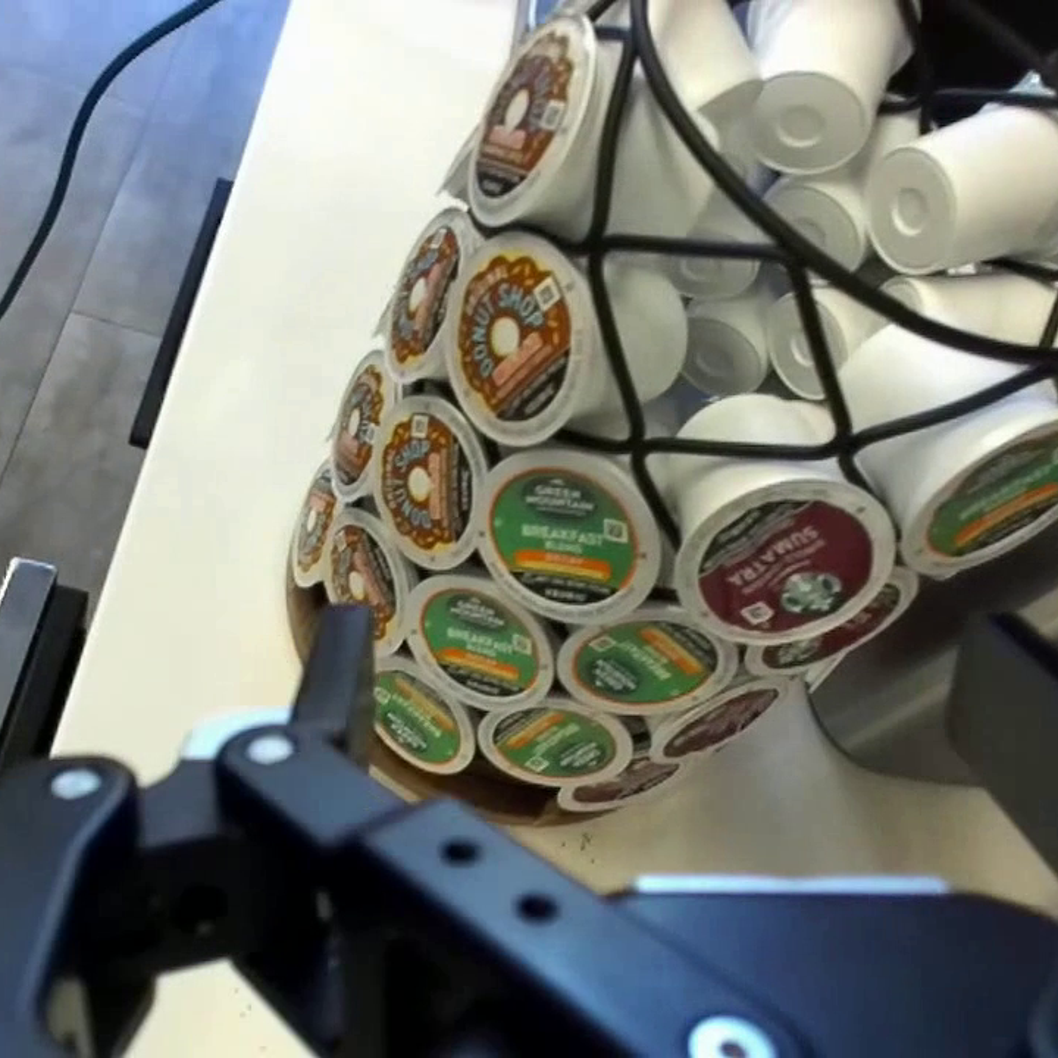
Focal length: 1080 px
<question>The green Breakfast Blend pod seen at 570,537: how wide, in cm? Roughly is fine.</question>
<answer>5cm</answer>
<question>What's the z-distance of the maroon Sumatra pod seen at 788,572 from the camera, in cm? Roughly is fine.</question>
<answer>25cm</answer>
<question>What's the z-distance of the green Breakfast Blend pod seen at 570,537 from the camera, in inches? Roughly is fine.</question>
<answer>11in</answer>
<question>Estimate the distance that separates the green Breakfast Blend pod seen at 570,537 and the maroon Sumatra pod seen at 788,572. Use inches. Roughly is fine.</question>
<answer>2in</answer>
